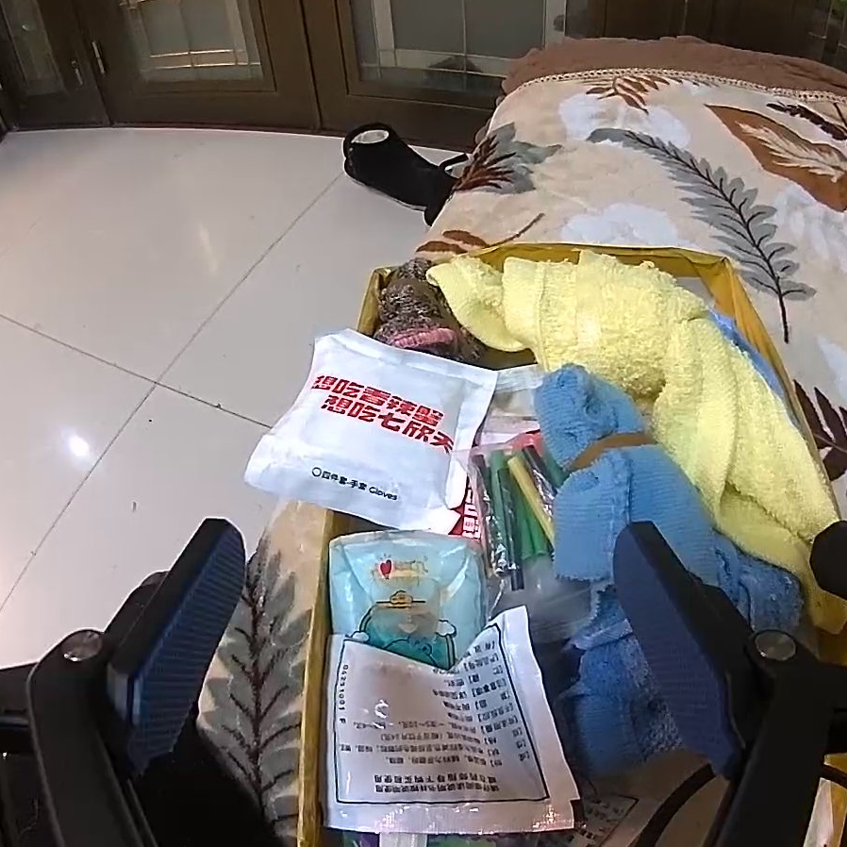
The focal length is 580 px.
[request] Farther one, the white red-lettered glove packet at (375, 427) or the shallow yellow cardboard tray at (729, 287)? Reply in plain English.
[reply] Of the white red-lettered glove packet at (375, 427) and the shallow yellow cardboard tray at (729, 287), the one with the larger depth is the shallow yellow cardboard tray.
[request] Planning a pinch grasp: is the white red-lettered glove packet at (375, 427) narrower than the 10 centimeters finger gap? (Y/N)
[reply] Y.
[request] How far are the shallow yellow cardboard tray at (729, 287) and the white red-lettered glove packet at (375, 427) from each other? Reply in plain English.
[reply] The Euclidean distance from the shallow yellow cardboard tray at (729, 287) to the white red-lettered glove packet at (375, 427) measures 7.5 inches.
